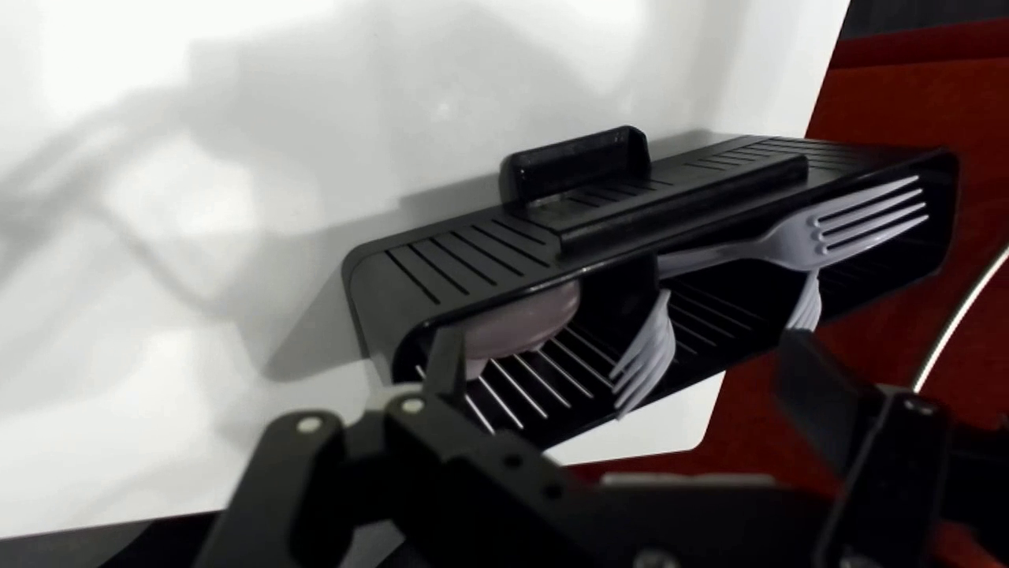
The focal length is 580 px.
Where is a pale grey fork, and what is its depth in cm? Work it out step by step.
Pixel: (832, 229)
Edges: (785, 217), (803, 270)
Span in pixels = sqrt((803 - 785)^2 + (270 - 217)^2) = 56 px
True span: about 2.3 cm
Distance from the camera = focal length * true span / span in pixels = 580 * 2.3 / 56 = 23.8 cm
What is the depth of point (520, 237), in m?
0.234
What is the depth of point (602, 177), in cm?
30.6
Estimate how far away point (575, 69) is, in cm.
29.1
